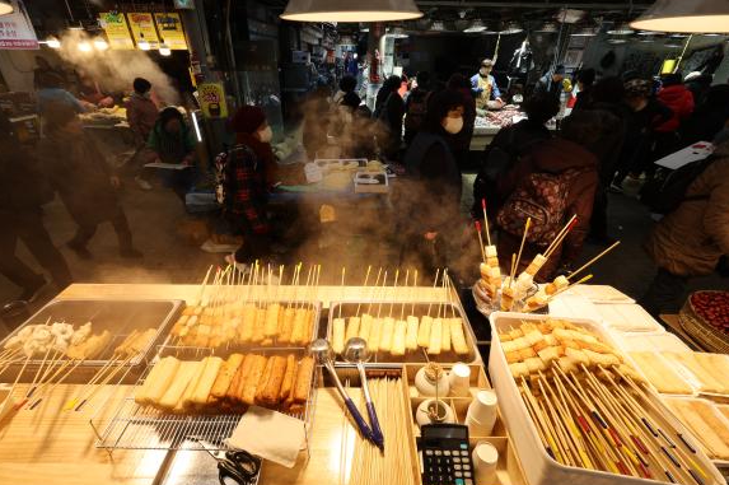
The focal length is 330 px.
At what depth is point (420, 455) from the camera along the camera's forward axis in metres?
1.55

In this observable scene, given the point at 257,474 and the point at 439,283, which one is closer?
the point at 257,474

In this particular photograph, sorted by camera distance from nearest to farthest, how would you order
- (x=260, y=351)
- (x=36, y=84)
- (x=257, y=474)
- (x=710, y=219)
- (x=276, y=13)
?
(x=257, y=474) → (x=260, y=351) → (x=710, y=219) → (x=36, y=84) → (x=276, y=13)

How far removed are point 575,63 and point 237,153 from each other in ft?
35.4

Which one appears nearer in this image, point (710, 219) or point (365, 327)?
point (365, 327)

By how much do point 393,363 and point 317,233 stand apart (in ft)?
12.8

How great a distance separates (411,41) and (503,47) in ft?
17.3

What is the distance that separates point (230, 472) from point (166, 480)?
0.31 meters

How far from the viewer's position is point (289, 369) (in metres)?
1.98

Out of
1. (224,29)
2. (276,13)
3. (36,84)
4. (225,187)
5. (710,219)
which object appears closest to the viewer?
(710,219)

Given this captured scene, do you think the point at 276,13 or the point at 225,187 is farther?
the point at 276,13

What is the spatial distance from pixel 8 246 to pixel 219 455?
4.61m

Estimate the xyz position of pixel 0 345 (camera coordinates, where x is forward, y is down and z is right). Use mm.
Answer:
(2122, 669, -2367)

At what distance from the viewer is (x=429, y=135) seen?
3.77 meters

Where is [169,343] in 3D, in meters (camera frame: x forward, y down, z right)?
(2.24, 0.68, -1.33)

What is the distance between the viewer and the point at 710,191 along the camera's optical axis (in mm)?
2984

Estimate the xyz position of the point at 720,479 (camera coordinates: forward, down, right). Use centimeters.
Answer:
(121, 84, 126)

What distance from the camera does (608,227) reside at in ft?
23.1

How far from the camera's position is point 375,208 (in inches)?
207

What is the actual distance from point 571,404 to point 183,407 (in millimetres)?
1974

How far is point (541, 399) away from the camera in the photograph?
1667 millimetres

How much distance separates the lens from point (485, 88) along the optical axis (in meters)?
10.4

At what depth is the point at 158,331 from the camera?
2.25 metres
